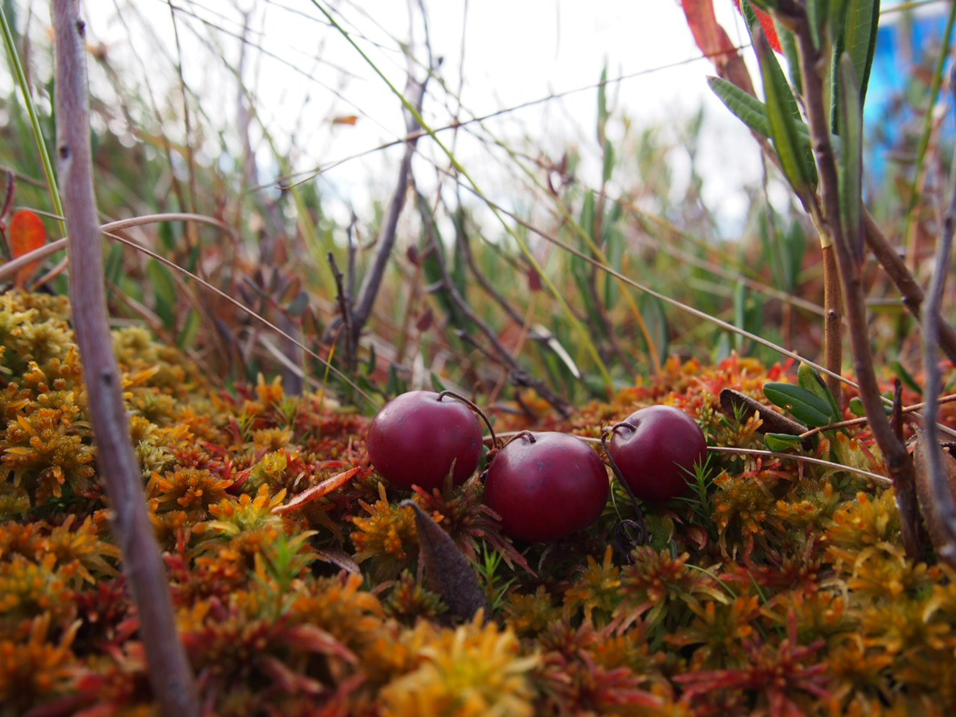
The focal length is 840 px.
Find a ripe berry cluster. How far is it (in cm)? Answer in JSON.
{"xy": [531, 460], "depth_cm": 9.1}
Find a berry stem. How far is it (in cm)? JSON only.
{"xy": [623, 482], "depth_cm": 9.6}
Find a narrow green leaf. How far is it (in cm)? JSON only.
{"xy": [850, 156], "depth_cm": 7.8}
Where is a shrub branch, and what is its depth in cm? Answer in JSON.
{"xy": [856, 295], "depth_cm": 7.5}
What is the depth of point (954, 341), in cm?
9.3
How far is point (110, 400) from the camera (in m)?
0.068
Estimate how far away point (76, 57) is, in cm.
7.6
